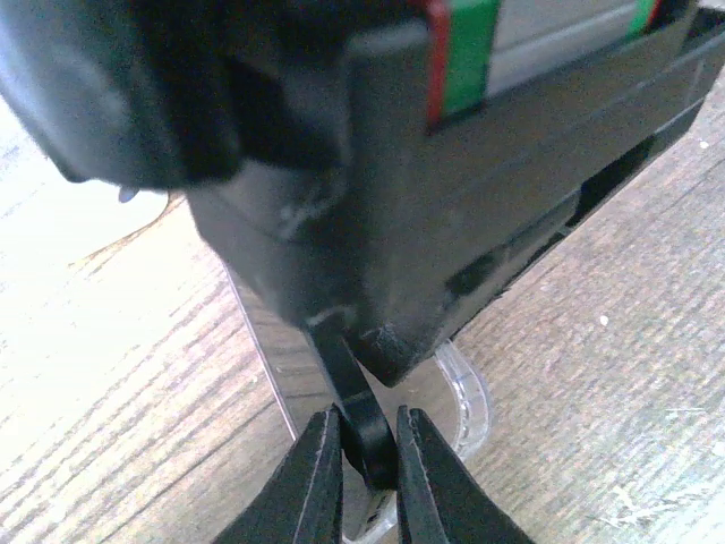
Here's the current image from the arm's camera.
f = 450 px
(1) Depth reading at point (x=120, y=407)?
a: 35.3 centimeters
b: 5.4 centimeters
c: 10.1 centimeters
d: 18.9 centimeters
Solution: d
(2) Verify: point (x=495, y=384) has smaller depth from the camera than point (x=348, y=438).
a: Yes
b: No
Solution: b
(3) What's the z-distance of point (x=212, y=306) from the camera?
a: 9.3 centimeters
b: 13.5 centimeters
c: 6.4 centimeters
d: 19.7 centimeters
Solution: d
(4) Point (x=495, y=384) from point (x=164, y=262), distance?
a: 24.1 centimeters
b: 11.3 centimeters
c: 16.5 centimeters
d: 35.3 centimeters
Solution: c
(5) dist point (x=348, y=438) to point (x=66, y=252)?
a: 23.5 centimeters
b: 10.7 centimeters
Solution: a
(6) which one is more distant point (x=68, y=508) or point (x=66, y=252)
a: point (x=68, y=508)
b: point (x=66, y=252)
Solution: b
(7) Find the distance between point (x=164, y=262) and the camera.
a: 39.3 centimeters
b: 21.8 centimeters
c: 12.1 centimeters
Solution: b
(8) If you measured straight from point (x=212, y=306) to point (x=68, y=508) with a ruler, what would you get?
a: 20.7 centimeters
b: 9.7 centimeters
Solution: b
